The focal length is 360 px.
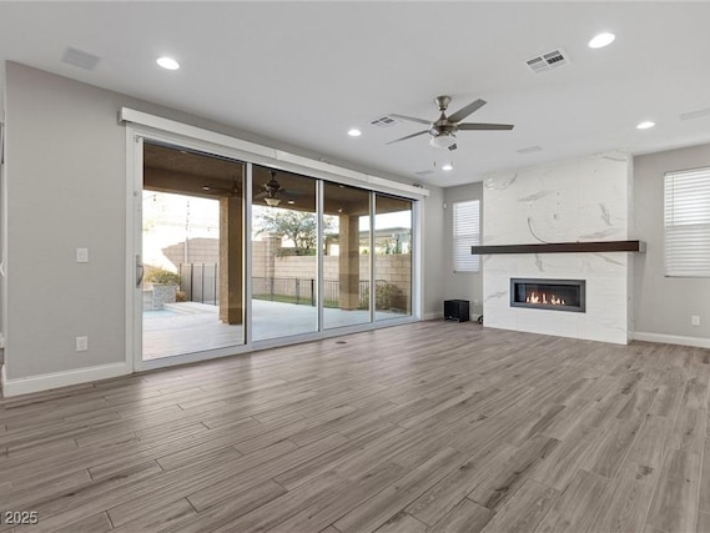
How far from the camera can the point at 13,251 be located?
10.9ft

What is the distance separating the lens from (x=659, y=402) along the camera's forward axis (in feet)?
9.83

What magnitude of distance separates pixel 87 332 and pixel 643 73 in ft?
19.0

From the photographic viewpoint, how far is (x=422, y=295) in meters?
7.57

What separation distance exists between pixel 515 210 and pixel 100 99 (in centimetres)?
622

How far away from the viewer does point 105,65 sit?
3.34 metres

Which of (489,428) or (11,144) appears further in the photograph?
(11,144)

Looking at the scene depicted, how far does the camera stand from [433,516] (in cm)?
165

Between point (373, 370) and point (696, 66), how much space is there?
415cm

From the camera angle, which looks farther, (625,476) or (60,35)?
(60,35)

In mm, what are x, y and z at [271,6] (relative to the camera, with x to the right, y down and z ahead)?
(-572, -1788, 2536)

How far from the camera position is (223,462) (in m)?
2.15

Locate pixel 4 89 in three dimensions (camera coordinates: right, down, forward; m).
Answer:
(-3.42, -1.73, 3.68)

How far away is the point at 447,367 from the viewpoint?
4091 mm

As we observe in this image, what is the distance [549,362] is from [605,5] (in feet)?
11.5

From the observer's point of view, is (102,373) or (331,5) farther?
(102,373)

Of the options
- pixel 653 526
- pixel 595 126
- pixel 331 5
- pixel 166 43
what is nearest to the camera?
pixel 653 526

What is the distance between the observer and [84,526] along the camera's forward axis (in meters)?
1.64

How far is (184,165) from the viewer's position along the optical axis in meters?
4.58

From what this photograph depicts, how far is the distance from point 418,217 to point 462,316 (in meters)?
2.23

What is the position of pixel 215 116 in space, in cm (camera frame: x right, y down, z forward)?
(-168, -181, 447)

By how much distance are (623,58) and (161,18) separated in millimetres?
3685

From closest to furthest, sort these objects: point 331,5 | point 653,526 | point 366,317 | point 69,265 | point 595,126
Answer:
point 653,526 < point 331,5 < point 69,265 < point 595,126 < point 366,317
